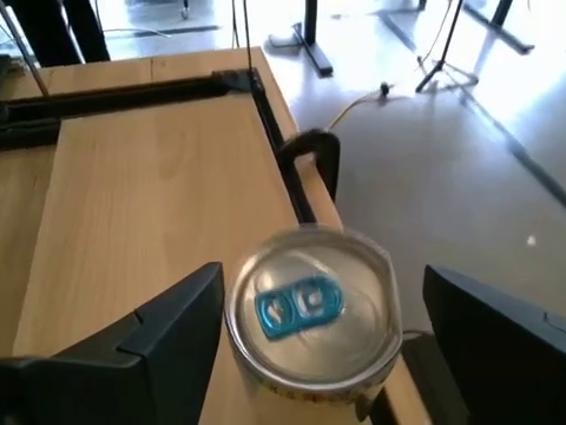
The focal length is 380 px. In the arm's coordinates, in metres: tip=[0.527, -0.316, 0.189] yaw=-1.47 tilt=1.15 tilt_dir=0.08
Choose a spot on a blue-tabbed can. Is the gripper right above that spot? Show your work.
Blue-tabbed can: pixel (314, 308)
Spot straight below the gripper: (330, 299)
Error right in the image ≈ -0.005 m
Error up in the image ≈ -0.002 m
Image right, in the arm's axes = (cos(yaw), sin(yaw)) = (cos(-1.47), sin(-1.47)) = (0.101, -0.995)
Image up, in the arm's axes = (-sin(yaw), cos(yaw)) = (0.995, 0.101)
Move = error right * image right + error up * image up = -0.005 * (0.101, -0.995) + (-0.002) * (0.995, 0.101) = (-0.002, 0.005) m
Target = tip + move = (0.527, -0.316) + (-0.002, 0.005) = (0.525, -0.311) m
Length of the move = sqrt((-0.002)^2 + 0.005^2) = 0.005 m
Lined up (within 0.02 m)? 0.005 < 0.02, so yes
